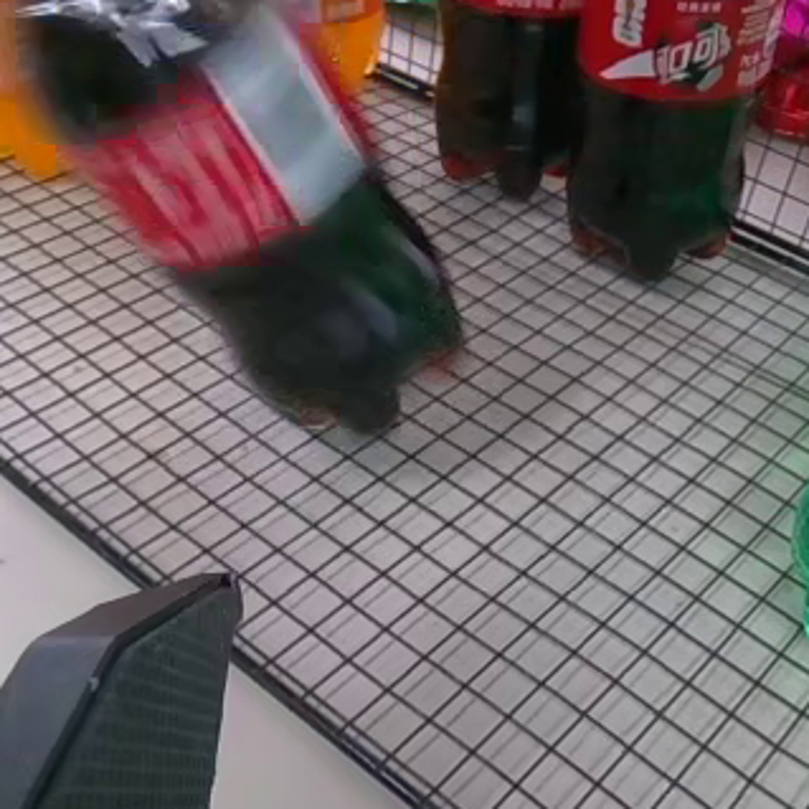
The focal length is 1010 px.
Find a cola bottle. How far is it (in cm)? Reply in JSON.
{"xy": [680, 24], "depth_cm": 28.7}
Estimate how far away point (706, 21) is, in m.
0.287
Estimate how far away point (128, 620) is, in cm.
7.9
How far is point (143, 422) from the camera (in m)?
0.288
